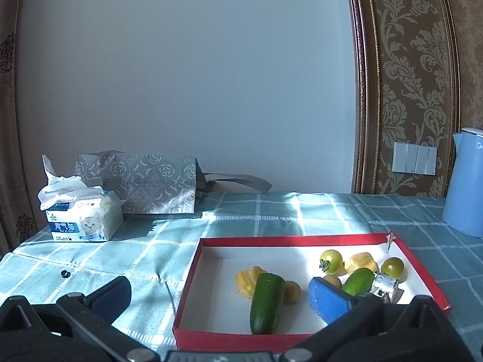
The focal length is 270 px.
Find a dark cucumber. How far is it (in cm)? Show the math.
Pixel: (266, 307)
Edge pixels: (251, 301), (280, 307)
Size in pixels = sqrt((280 - 251)**2 + (307 - 301)**2) = 30 px
Real size ~ 3.1 cm
Depth = focal length * real size / size in pixels = 270 * 3.1 / 30 = 27.9 cm
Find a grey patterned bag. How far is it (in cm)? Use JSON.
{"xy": [142, 186], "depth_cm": 54.9}
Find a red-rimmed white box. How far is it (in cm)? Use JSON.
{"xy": [239, 339], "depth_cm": 22.4}
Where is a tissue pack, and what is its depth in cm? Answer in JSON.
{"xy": [84, 218], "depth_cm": 43.7}
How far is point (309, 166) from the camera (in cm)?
77.8
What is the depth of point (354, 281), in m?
0.280
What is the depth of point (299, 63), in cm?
66.9
